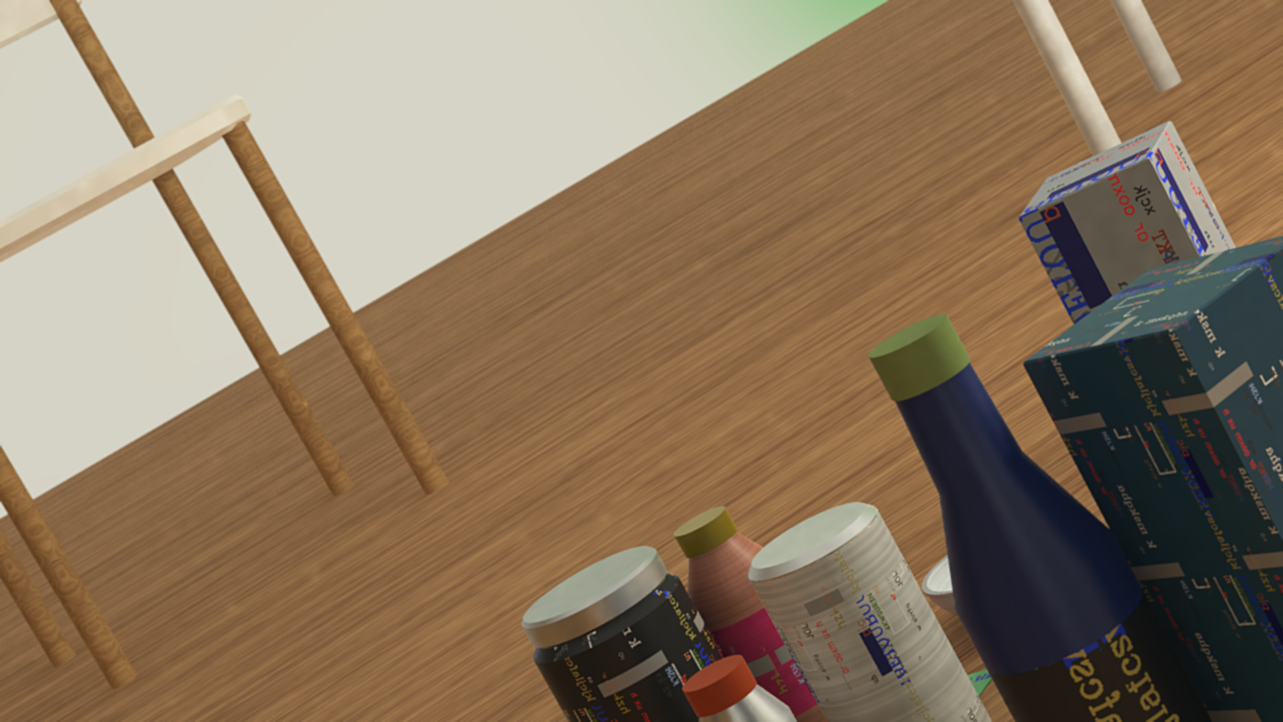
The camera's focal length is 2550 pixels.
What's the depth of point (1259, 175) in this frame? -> 2.02 metres
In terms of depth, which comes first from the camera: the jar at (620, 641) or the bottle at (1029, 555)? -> the bottle
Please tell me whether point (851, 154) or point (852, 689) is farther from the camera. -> point (851, 154)
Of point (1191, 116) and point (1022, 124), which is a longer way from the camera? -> point (1022, 124)
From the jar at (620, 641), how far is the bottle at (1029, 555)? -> 0.41 metres
